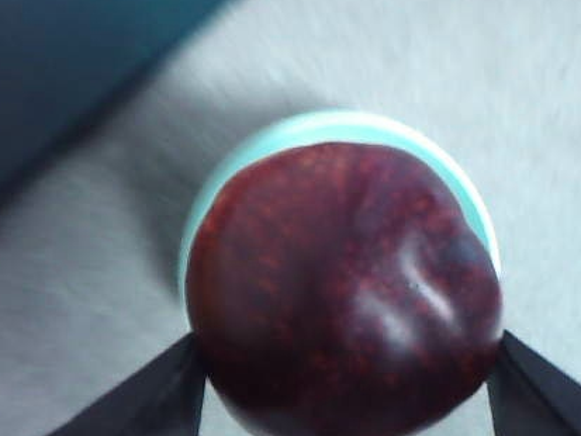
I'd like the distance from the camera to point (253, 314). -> 0.105 m.
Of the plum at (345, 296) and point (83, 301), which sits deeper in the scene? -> Point (83, 301).
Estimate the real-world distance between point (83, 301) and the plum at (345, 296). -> 0.201 m.
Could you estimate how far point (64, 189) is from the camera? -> 0.284 m.
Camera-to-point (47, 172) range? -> 0.284 m.
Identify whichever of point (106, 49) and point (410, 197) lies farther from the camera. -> Point (106, 49).
